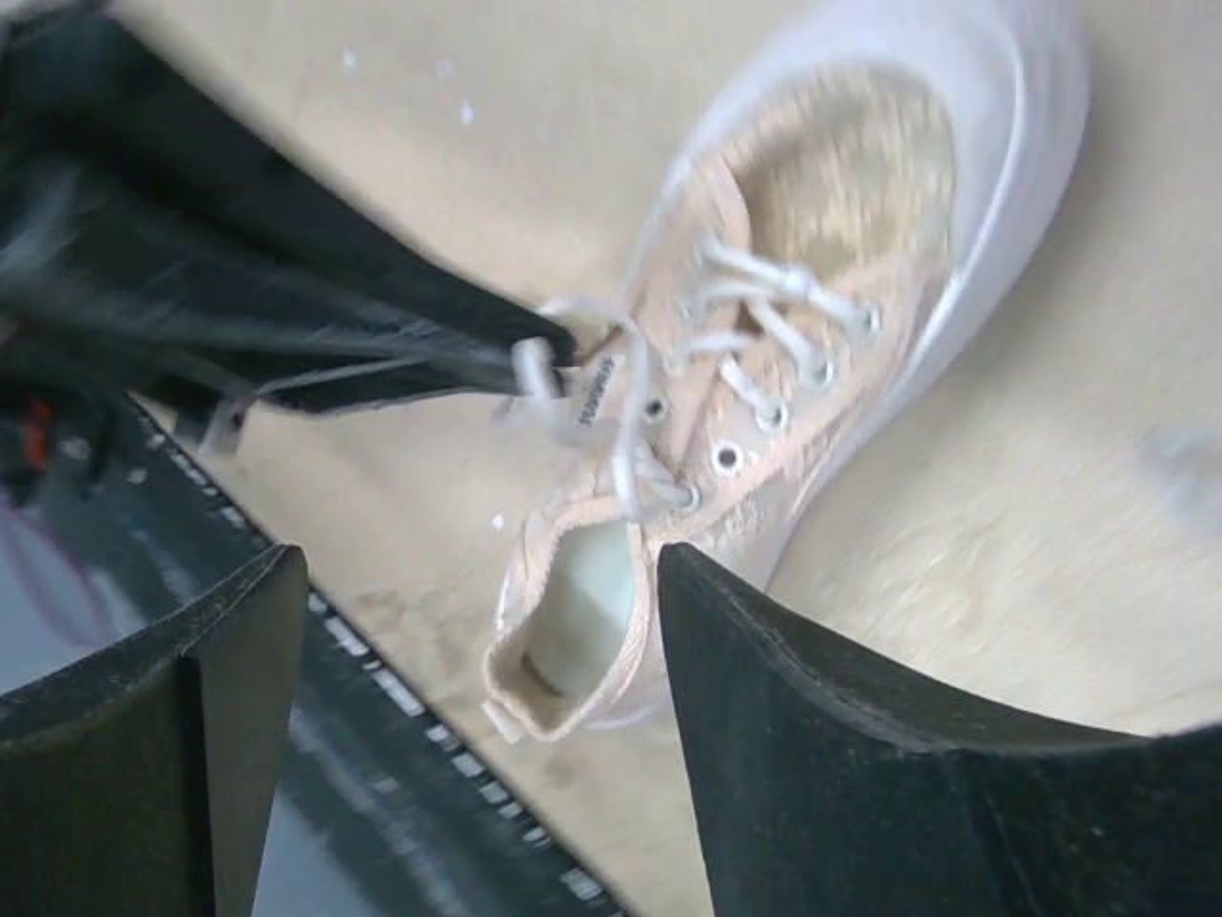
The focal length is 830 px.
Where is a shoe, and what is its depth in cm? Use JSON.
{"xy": [869, 176], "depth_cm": 21.5}
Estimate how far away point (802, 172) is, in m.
0.23
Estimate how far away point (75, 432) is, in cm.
51.4
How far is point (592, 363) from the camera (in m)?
0.25
